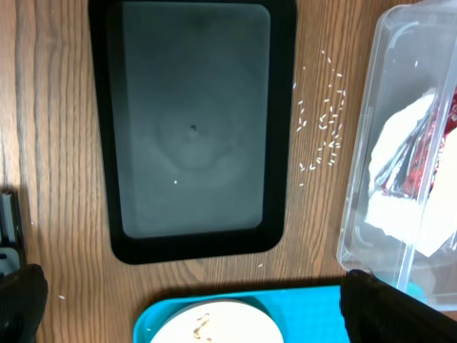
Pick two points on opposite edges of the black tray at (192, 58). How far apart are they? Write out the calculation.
Real span ~ 20.7 cm
Opposite edges: (100, 131), (288, 131)
Span in pixels = 288 - 100 = 188 px
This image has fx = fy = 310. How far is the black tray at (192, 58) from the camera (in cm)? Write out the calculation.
Depth = focal length * real span / span in pixels = 310 * 20.7 / 188 = 34.1 cm
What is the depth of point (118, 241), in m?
0.351
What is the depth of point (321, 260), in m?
0.410
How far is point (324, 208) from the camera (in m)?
0.389
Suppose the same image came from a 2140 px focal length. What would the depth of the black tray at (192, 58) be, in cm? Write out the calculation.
Depth = focal length * real span / span in pixels = 2140 * 20.7 / 188 = 235.6 cm
